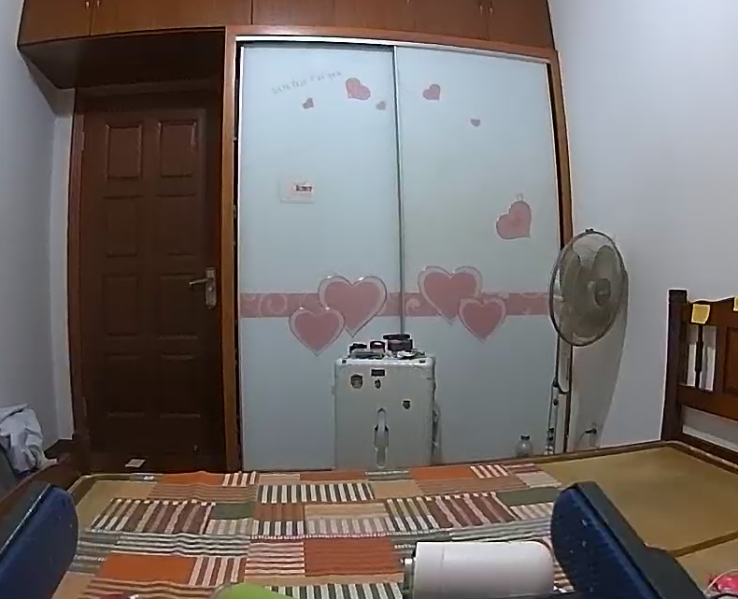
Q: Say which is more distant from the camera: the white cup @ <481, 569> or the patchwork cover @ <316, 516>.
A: the patchwork cover
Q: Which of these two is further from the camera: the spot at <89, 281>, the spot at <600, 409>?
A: the spot at <89, 281>
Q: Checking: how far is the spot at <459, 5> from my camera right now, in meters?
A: 2.50 metres
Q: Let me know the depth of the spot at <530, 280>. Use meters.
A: 2.57 metres
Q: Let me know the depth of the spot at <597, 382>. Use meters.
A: 2.37 metres
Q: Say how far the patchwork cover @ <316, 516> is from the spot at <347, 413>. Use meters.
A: 0.82 metres
